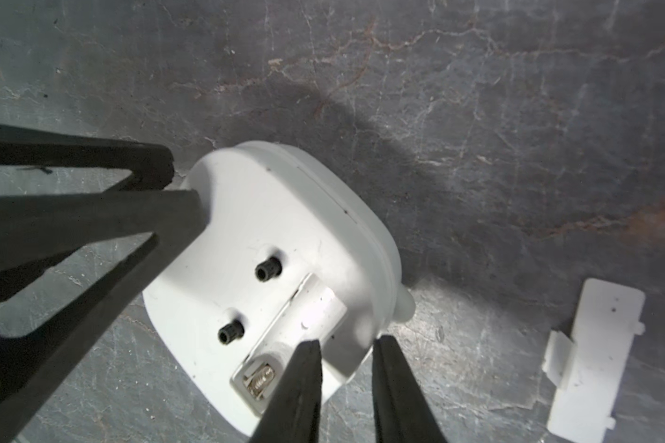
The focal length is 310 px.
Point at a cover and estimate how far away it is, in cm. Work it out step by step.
Pixel: (590, 356)
Opposite edges: (564, 438), (612, 282)
Span in the image = sqrt((612 - 564)^2 + (438 - 282)^2) = 163 px
Real span ≈ 5.8 cm
Distance = focal length * real span / span in the image = 310 * 5.8 / 163 = 11.0 cm
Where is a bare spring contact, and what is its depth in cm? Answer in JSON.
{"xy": [259, 383], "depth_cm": 11.8}
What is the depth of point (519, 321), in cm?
11.9
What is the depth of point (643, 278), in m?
0.105
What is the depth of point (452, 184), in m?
0.123
